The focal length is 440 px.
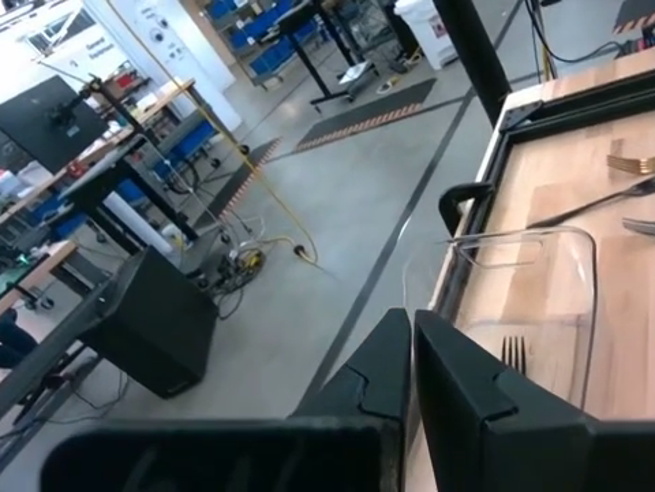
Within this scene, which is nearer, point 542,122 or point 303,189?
point 542,122

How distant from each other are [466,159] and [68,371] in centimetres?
262.8

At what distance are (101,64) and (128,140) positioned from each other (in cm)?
259.6

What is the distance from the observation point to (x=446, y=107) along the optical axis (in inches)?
121.50

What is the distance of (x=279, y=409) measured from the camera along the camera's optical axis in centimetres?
183.8

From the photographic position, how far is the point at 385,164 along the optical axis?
2.979 m

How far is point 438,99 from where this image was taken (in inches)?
129.44

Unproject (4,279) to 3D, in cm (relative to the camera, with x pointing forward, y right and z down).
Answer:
(248.5, -169.2, 17.7)

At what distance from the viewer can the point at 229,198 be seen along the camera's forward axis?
424.4 centimetres

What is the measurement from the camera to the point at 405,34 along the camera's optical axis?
4.168 m

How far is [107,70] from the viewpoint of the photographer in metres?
5.099

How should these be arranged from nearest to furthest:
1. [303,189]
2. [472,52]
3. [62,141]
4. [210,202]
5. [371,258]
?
[472,52] < [371,258] < [62,141] < [303,189] < [210,202]

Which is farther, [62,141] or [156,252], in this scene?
[62,141]

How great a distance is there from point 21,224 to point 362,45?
12.102ft

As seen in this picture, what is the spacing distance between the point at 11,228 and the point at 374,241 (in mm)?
3177

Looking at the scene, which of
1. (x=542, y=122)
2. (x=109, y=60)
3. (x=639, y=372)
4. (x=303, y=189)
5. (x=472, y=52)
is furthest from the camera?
(x=109, y=60)

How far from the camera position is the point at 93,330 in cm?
206.6

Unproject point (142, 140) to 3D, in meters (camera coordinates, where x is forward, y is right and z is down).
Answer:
(3.004, -1.195, -0.689)

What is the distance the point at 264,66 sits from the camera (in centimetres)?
592.7

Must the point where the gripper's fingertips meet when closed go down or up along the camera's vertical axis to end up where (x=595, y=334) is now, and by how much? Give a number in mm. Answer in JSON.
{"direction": "down", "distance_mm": 57}

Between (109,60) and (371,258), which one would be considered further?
(109,60)

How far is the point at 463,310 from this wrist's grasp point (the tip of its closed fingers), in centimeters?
39.0

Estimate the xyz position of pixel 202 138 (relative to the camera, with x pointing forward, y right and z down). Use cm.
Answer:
(468.5, -126.8, -110.0)

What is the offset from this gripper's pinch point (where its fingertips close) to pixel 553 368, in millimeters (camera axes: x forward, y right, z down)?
(257, 176, 86)

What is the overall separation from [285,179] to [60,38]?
119.41 inches

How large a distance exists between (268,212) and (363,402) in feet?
11.445

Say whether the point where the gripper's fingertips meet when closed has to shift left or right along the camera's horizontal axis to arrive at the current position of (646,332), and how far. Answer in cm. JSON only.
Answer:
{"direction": "right", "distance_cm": 24.2}
